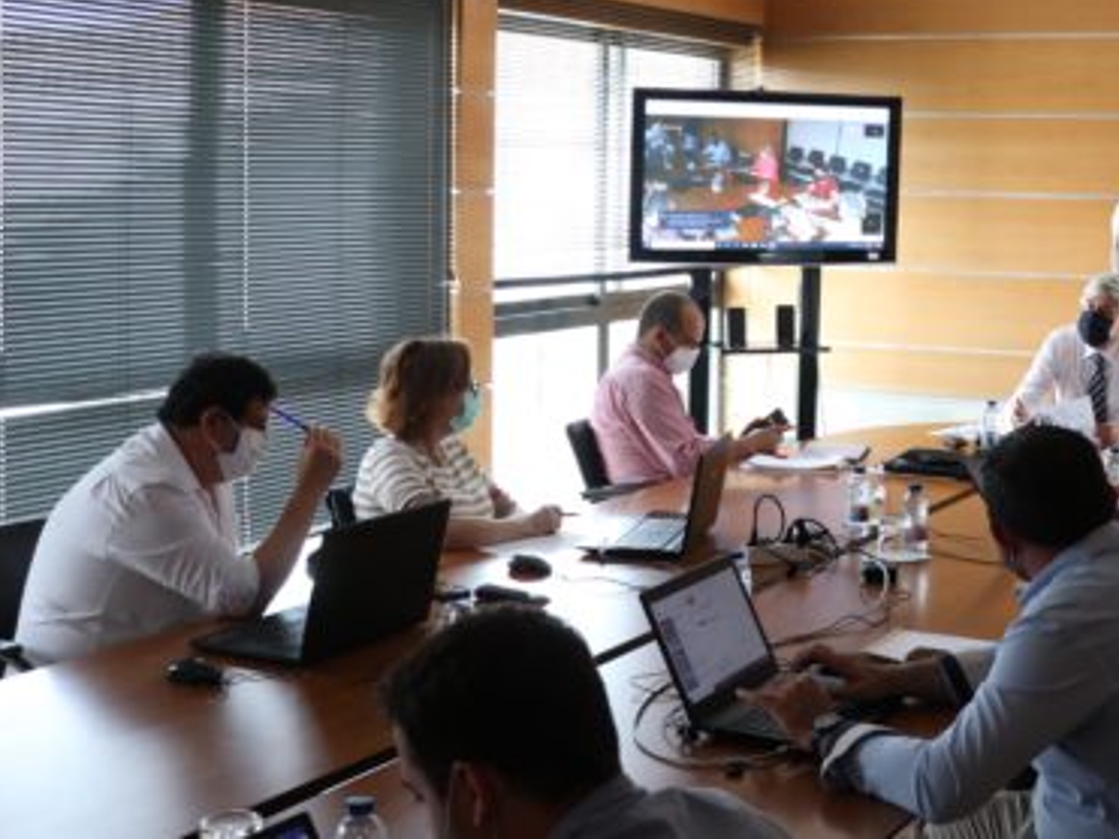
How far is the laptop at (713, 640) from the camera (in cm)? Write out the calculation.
Endpoints: (691, 569), (759, 747)
Physical size ≈ 32.8 cm
Size in the image = √((759 - 691)² + (747 - 569)²) = 191 px
Focal length ≈ 1890 px
Distance = focal length · physical size / size in the image = 1890 · 32.8 / 191 = 324.6 cm
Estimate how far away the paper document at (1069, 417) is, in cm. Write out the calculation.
Endpoints: (1036, 409), (1096, 427)
Physical size ≈ 21.0 cm
Size in the image = √((1096 - 1036)² + (427 - 409)²) = 63 px
Distance = focal length · physical size / size in the image = 1890 · 21.0 / 63 = 630.0 cm
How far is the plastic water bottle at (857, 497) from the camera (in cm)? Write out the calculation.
Endpoints: (861, 465), (857, 536)
Physical size ≈ 19.0 cm
Size in the image = √((861 - 857)² + (536 - 465)²) = 71 px
Distance = focal length · physical size / size in the image = 1890 · 19.0 / 71 = 505.8 cm
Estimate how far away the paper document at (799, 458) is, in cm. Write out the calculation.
Endpoints: (753, 456), (866, 456)
Physical size ≈ 36.6 cm
Size in the image = 866 - 753 = 113 px
Distance = focal length · physical size / size in the image = 1890 · 36.6 / 113 = 612.2 cm
